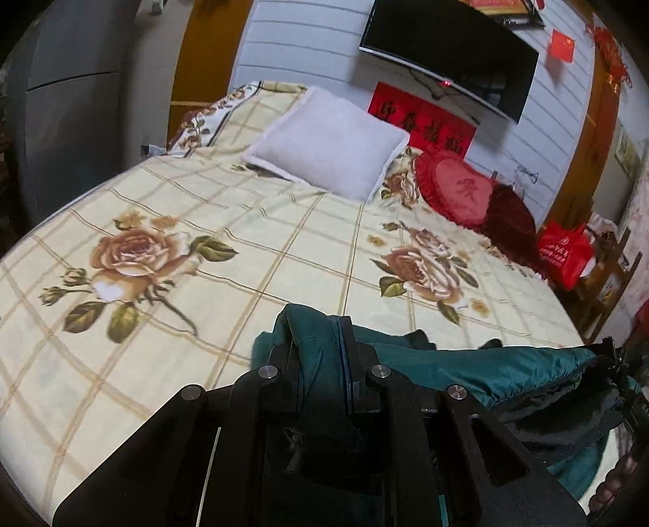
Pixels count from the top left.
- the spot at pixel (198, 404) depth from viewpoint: 6.1 cm
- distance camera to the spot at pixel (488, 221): 93.3 cm
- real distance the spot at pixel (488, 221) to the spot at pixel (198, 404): 120.3 cm
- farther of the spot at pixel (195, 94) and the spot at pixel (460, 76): the spot at pixel (195, 94)
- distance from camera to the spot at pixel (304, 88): 77.8 cm
